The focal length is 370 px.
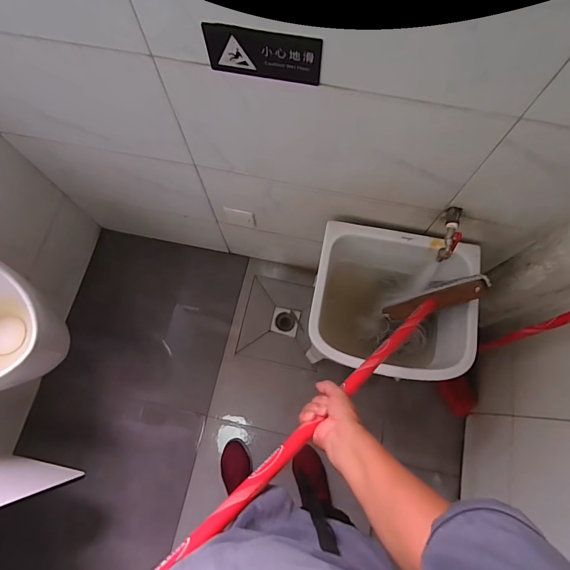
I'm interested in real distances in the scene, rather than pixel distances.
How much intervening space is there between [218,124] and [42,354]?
64.9 centimetres

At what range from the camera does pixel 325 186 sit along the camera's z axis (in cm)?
86.4

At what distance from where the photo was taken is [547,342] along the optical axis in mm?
886

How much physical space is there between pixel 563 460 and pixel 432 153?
674 mm

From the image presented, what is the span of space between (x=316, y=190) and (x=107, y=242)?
34.96 inches

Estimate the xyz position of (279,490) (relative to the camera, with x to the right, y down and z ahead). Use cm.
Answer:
(-0.8, 28.1, 50.5)

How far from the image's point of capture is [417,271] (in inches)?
35.93

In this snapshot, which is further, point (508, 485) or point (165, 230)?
point (165, 230)

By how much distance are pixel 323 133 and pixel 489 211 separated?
0.392m

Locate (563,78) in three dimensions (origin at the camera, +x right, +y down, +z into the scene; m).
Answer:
(0.361, -0.268, 0.480)

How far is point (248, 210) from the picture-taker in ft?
3.418

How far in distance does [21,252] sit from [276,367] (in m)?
0.850

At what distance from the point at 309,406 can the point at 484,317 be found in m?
0.786

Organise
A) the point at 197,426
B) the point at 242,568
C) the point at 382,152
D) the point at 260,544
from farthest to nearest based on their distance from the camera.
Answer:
the point at 197,426 > the point at 382,152 > the point at 260,544 > the point at 242,568

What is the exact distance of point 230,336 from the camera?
1307 millimetres

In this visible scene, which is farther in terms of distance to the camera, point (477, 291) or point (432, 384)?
point (432, 384)

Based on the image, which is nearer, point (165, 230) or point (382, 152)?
point (382, 152)

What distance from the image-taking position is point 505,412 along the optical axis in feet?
3.260

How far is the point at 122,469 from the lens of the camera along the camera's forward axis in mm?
1157

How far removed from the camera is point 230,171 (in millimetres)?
870

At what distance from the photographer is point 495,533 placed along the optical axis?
28.5 cm

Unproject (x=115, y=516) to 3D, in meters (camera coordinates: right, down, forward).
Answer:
(-0.500, 0.682, 1.091)

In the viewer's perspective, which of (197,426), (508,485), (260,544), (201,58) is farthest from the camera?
(197,426)
